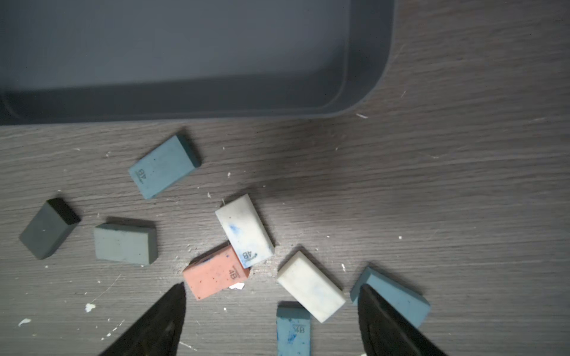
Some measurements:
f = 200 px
| distance between the white eraser at <301, 278> and the dark grey block eraser at <56, 220> | 19.6 centimeters |
| width of the white eraser at <301, 278> | 2.6 centimeters |
| true length of the white eraser at <301, 278> | 4.6 centimeters |
| the white eraser at <301, 278> depth estimate | 13.9 centimeters |
